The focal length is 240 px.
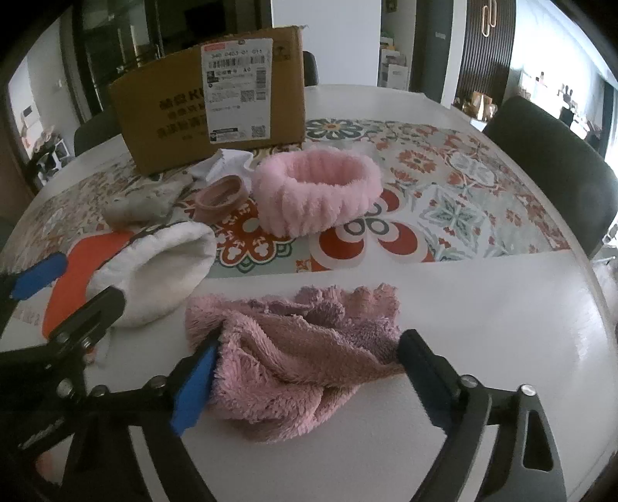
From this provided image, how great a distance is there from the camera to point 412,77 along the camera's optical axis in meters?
2.362

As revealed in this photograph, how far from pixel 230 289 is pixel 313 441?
0.108m

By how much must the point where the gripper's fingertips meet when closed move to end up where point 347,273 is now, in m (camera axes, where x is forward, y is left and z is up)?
(0.029, -0.022, 0.031)

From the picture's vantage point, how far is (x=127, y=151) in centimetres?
35.0

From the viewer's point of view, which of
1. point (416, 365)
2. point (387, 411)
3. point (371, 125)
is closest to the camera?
point (416, 365)

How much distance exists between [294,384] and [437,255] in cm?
13.8

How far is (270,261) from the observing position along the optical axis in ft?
0.543

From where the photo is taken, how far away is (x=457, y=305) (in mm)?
141

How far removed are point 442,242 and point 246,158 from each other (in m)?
0.204

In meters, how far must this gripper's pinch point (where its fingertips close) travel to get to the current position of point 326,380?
0.036

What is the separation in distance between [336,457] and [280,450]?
29mm

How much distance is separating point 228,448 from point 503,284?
224 mm

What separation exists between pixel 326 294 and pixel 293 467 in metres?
0.101

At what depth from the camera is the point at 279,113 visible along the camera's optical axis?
23.1 centimetres

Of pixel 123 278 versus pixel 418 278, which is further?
pixel 418 278

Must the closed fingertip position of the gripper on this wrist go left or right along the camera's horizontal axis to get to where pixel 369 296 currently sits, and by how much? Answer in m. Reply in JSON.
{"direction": "right", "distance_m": 0.032}

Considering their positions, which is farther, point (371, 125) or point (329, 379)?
point (371, 125)

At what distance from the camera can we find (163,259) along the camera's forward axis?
13.3cm

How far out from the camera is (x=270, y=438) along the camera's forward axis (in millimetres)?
87

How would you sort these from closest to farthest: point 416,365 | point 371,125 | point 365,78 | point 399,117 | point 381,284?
1. point 416,365
2. point 381,284
3. point 371,125
4. point 399,117
5. point 365,78

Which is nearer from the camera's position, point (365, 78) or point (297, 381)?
point (297, 381)

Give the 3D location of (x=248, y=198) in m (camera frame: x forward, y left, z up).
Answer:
(0.208, 0.060, 0.062)

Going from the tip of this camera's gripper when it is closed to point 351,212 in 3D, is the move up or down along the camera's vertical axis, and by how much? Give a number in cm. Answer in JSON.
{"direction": "up", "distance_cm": 7.0}

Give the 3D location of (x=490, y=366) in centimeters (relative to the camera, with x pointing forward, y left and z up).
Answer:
(11.3, -11.6, -6.6)

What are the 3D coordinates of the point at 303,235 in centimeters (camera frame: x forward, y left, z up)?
(16.8, 0.7, 2.1)

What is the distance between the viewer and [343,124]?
313 mm

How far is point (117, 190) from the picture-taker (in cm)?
25.2
